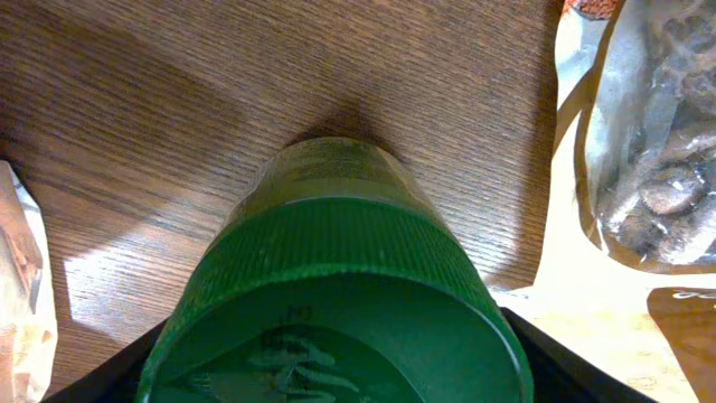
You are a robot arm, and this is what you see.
If I flick the pale snack bag seen at (x=28, y=322) sideways toward whichever left-or-right border of the image is closest, does it go right or left?

left

Drag the pale snack bag seen at (x=28, y=322) horizontally toward the nearest side edge of the frame. Which of its sides is at the front, left or right?

left

